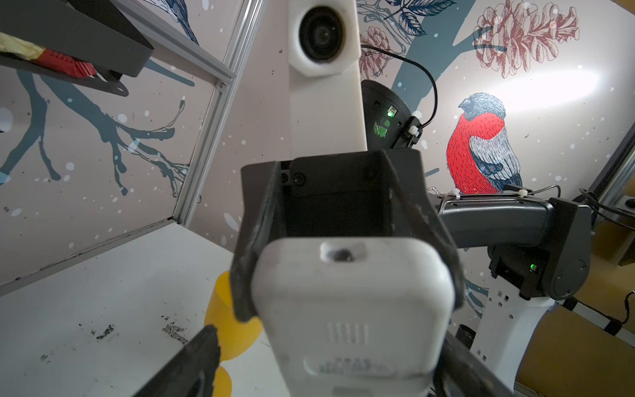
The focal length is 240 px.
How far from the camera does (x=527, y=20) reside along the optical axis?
1.841 feet

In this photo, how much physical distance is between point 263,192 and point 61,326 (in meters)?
0.451

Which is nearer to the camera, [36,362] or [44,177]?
[36,362]

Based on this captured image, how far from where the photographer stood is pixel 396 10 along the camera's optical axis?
58.8 cm

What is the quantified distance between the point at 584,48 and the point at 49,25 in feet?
3.108

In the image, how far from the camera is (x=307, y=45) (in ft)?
0.383

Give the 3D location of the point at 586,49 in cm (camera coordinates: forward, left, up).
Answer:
(56.2, -64.4, 33.4)

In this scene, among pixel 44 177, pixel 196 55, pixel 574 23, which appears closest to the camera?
pixel 44 177

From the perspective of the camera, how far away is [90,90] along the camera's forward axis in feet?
1.272

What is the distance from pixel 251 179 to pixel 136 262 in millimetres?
534

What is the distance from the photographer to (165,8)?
17.24 inches

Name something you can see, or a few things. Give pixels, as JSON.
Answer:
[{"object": "remote control", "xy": [350, 306]}]

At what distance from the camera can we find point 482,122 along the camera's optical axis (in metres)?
0.615

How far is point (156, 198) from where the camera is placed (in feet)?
2.089

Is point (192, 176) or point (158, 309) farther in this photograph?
point (192, 176)

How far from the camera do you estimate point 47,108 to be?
0.347 meters

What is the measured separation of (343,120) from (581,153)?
32.49 inches

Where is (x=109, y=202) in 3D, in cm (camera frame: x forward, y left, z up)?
(50.9, 43.5, -0.9)
